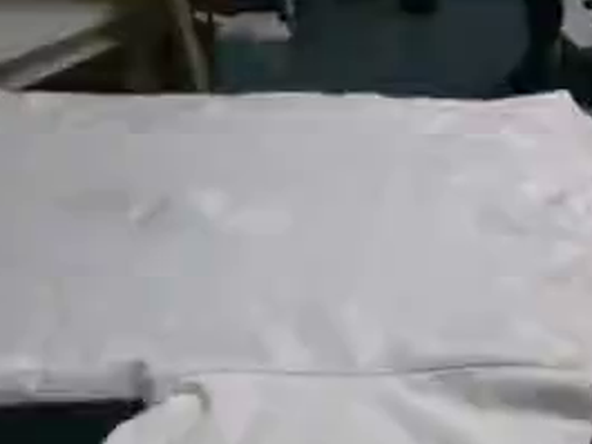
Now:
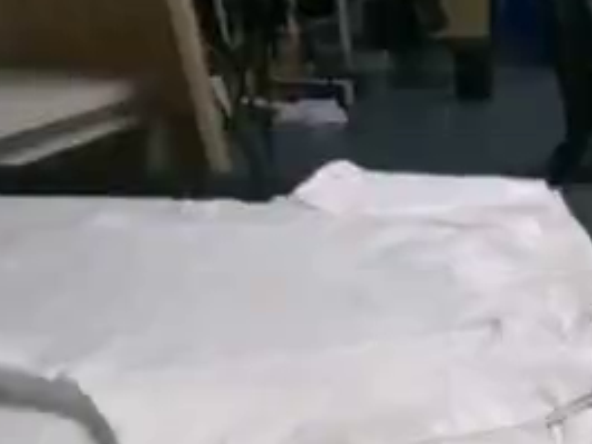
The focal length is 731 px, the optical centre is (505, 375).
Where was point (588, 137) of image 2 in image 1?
[547, 56]
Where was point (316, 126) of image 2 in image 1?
[259, 40]
